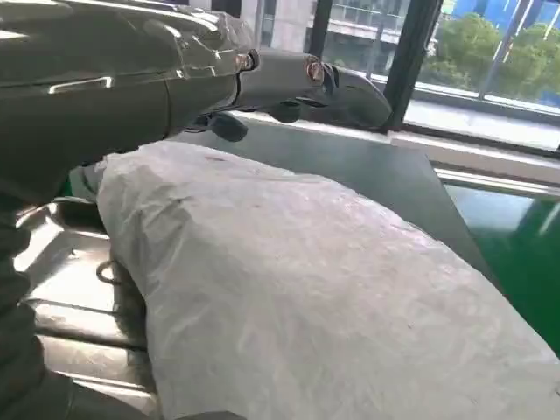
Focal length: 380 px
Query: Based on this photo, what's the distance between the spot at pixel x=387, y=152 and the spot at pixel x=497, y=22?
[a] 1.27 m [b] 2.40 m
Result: [b]
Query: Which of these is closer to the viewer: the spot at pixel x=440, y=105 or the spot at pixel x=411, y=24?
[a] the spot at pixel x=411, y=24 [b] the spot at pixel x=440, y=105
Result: [a]
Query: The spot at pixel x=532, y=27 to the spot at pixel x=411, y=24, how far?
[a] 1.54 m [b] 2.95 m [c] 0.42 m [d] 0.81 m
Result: [d]
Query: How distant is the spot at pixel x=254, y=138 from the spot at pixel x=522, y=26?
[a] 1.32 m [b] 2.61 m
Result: [b]
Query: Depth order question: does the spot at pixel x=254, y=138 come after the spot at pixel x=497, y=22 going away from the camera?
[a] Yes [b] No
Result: [b]
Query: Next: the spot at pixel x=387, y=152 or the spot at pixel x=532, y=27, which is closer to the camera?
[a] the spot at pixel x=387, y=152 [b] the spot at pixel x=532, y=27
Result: [a]
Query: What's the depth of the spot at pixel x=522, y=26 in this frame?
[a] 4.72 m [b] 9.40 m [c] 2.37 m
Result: [c]
